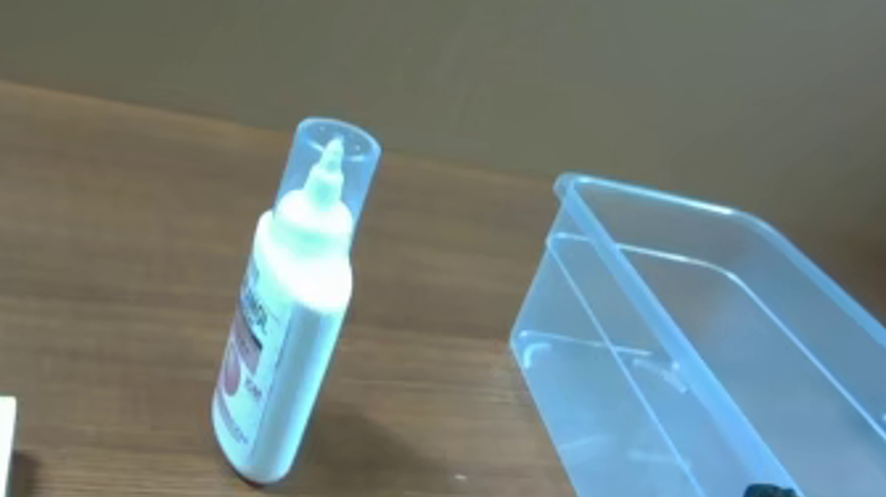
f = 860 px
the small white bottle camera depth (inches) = 11.3
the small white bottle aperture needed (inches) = 1.5
